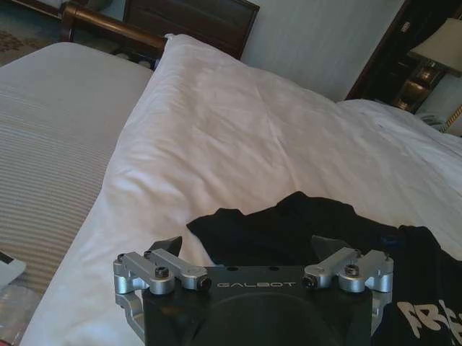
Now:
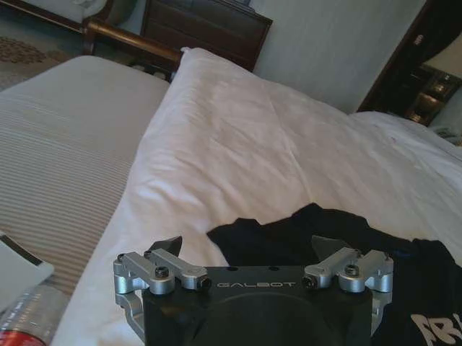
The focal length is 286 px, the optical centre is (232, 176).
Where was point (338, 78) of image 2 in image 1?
[326, 67]
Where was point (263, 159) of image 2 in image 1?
[248, 147]
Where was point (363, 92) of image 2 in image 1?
[351, 80]
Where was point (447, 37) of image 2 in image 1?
[433, 25]
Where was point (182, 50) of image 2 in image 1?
[166, 36]
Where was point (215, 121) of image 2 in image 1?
[199, 109]
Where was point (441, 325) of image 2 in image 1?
[427, 312]
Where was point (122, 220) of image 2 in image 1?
[97, 214]
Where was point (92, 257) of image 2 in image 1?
[68, 253]
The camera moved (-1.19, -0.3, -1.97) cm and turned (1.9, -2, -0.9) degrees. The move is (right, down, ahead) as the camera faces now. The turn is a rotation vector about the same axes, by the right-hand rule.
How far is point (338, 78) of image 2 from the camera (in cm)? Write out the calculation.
In image 1: (326, 67)
Lens distortion: small
Corrected for the turn = (326, 67) rotated by (-1.9, 2, 0.9) degrees = (338, 78)
Disparity in x = 338 - 338 = 0 px, too small to triangulate
Depth ~ 346.3 cm
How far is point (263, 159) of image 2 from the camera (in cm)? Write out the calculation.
In image 1: (248, 147)
Lens distortion: small
Corrected for the turn = (248, 147) rotated by (-1.9, 2, 0.9) degrees = (258, 157)
Disparity in x = 258 - 263 = -5 px, too small to triangulate
Depth ~ 64.1 cm
